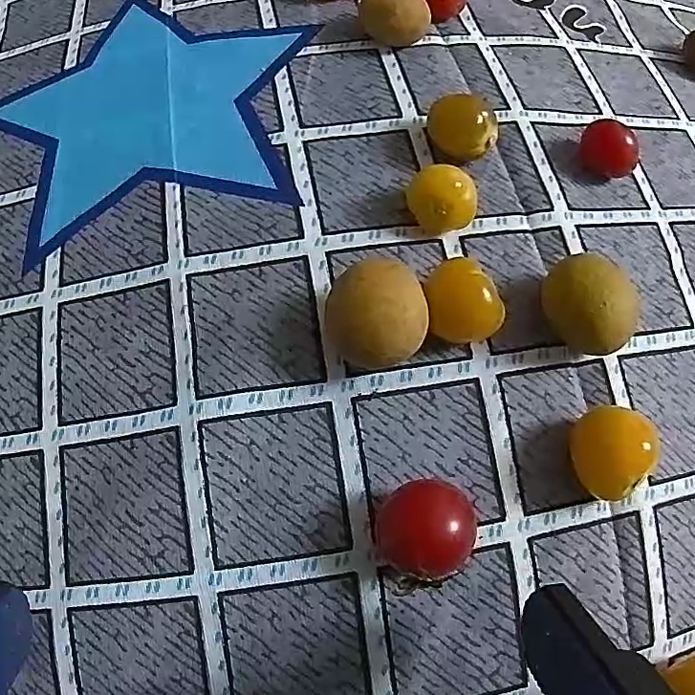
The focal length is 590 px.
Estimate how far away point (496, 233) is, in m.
0.160
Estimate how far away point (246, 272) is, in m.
0.162
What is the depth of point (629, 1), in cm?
18.8
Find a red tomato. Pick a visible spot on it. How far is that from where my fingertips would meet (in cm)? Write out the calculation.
Where the fingertips would meet: pixel (271, 567), depth ≈ 13.1 cm
Red tomato: pixel (425, 531), depth ≈ 12.2 cm
Forward = object depth - fingertip depth = 12.2 - 13.1 = -0.9 cm
Right of the fingertips ≈ 3.3 cm
Down from the fingertips ≈ -1.0 cm
Total distance = √(forward² + right² + down²) = √((-0.9)² + 3.3² + (-1.0)²) = 3.6 cm
